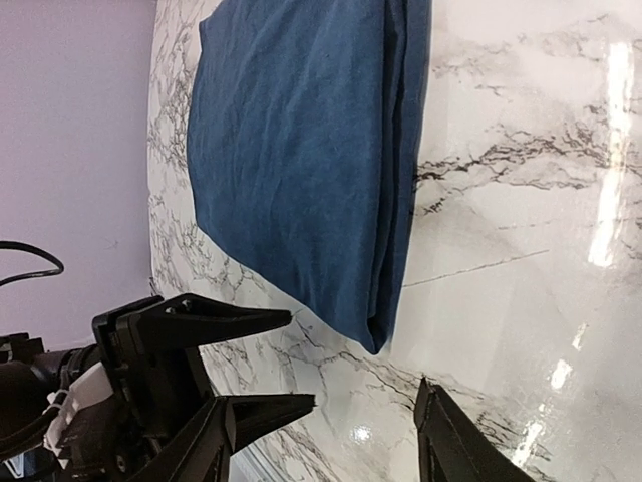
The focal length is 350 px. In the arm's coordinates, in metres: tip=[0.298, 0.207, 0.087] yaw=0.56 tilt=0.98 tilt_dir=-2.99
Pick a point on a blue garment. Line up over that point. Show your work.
Blue garment: at (304, 128)
Going straight down, the gripper lands at: (456, 342)
Gap right in the picture ≈ -0.075 m
Gap up in the picture ≈ 0.099 m
Picture right, in the arm's axes = (cos(yaw), sin(yaw)) = (cos(0.56), sin(0.56)) = (0.847, 0.531)
Picture up, in the arm's axes = (-sin(yaw), cos(yaw)) = (-0.531, 0.847)
Move = gap right × picture right + gap up × picture up = -0.075 × (0.847, 0.531) + 0.099 × (-0.531, 0.847) = (-0.116, 0.044) m
New position = tip + move = (0.298, 0.207) + (-0.116, 0.044) = (0.182, 0.251) m
Distance to move = √((-0.116)² + 0.044²) = 0.124 m
Lined up before the move (within 0.02 m)? 0.124 ≥ 0.02, so no
